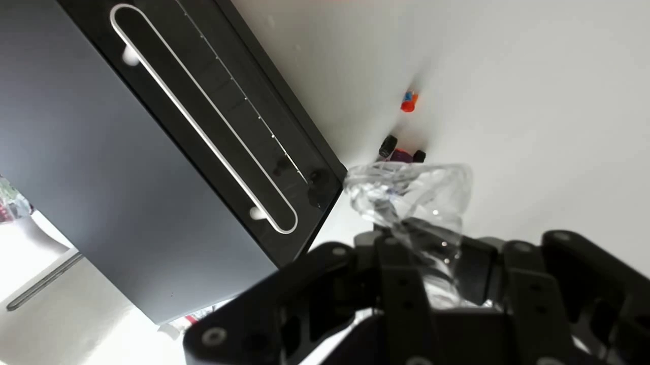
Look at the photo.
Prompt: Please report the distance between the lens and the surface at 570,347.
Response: 73 millimeters

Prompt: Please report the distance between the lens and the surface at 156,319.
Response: 426 millimeters

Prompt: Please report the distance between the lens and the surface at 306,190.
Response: 410 millimeters

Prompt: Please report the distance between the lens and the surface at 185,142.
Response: 302 millimeters

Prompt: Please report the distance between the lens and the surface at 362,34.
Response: 421 millimeters

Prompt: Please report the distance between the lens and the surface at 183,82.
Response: 300 millimeters

